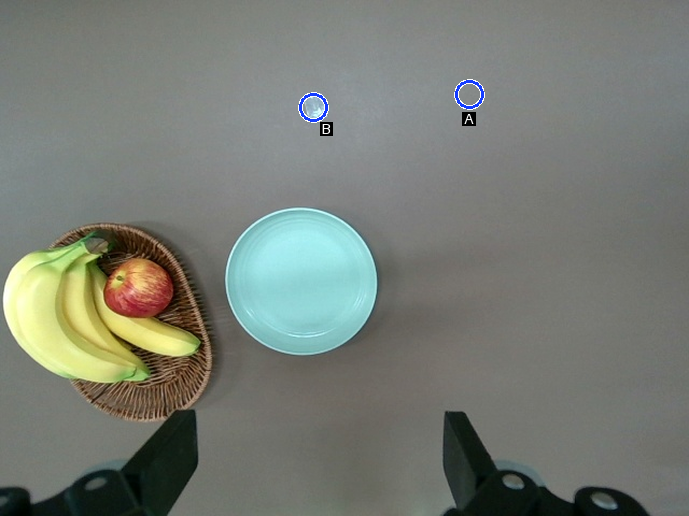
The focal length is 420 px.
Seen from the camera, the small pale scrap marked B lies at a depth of 52.6 cm.
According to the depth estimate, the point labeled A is 52.1 cm from the camera.
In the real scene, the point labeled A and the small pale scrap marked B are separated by 19.5 cm, point to point.
